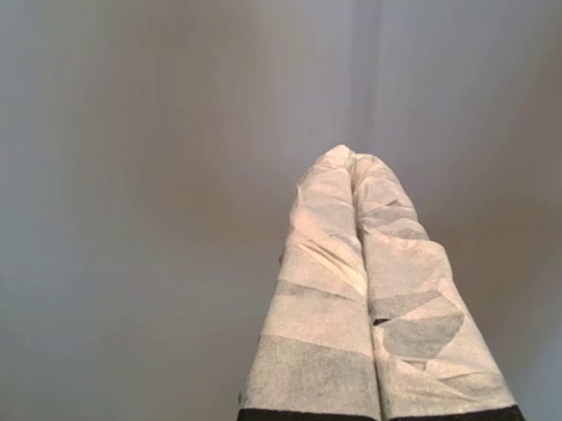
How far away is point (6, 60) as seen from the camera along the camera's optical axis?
456mm

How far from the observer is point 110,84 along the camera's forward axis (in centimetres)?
47.0

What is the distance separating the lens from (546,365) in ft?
2.478

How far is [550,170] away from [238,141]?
308 millimetres

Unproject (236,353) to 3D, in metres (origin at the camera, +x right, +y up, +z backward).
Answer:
(-0.059, -0.192, -0.722)

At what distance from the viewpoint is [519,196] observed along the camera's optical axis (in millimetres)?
535

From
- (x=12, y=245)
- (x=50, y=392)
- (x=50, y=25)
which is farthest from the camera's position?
(x=50, y=392)

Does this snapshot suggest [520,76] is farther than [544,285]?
No

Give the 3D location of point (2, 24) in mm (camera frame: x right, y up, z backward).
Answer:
(-226, 151, -434)

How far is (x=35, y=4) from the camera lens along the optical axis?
422mm

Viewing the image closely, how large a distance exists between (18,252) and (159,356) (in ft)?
0.828

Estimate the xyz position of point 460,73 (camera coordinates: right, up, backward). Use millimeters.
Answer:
(154, 117, -443)

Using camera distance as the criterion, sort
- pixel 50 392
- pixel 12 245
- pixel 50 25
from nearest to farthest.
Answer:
pixel 50 25
pixel 12 245
pixel 50 392

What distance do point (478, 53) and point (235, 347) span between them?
0.475 metres

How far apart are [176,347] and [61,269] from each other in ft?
0.634

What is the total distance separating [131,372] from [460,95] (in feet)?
1.930

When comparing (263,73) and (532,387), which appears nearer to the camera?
(263,73)

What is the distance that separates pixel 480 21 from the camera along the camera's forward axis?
41.3cm

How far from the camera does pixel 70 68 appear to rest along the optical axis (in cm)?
46.0

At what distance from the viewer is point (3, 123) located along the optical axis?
0.497m

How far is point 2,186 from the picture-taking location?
54.6 cm

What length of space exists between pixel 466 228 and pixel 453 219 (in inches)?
0.86

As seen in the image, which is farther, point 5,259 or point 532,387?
point 532,387
